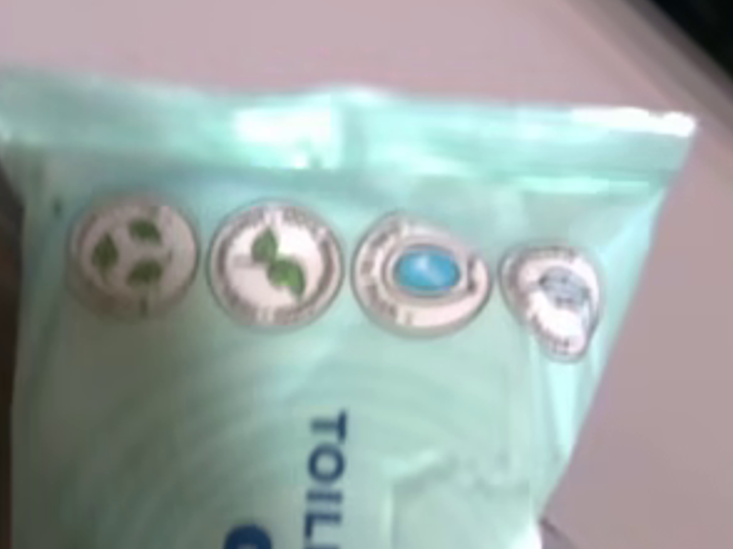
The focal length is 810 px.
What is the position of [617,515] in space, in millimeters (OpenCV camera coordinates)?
(224, 219, 751)

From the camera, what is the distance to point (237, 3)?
0.501m

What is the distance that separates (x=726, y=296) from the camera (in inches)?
23.69

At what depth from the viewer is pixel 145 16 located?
50.1cm

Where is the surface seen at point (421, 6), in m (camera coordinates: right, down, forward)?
(0.030, -0.157, 0.497)

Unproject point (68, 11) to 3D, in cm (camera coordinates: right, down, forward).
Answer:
(-18.2, -16.0, 48.3)

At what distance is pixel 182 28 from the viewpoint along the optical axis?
507 millimetres

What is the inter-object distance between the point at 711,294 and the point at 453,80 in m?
0.245

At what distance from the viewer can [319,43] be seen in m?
0.513

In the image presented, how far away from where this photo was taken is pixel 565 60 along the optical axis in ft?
1.681

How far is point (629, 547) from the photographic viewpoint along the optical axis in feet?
2.543

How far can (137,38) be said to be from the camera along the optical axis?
0.506 meters

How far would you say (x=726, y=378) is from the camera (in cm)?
64.4
